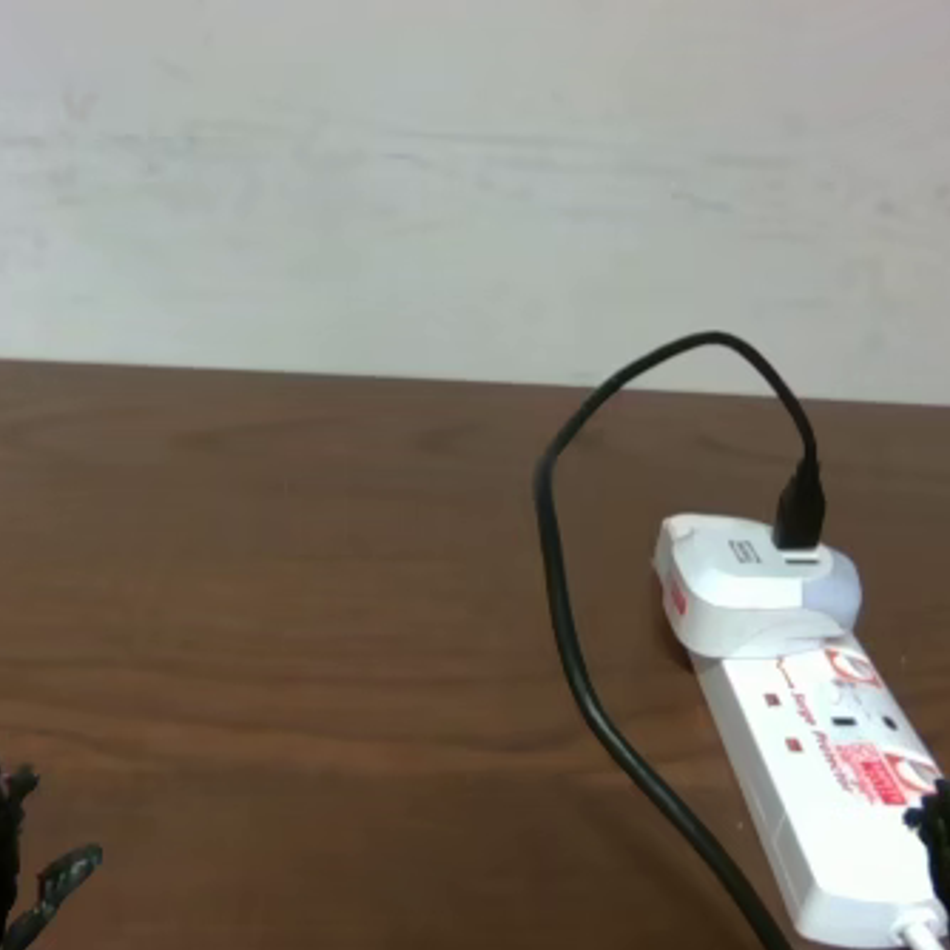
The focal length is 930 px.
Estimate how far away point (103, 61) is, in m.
0.525
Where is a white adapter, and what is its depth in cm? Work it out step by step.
Location: (837, 769)
Endpoints: (731, 518), (904, 941)
Size in pixels = √((904 − 731)² + (941 − 518)²) = 457 px
Actual size ≈ 15.8 cm
Distance = focal length × actual size ÷ size in pixels = 930 × 15.8 ÷ 457 = 32.2 cm
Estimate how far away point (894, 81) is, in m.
0.545
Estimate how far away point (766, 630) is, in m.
0.348
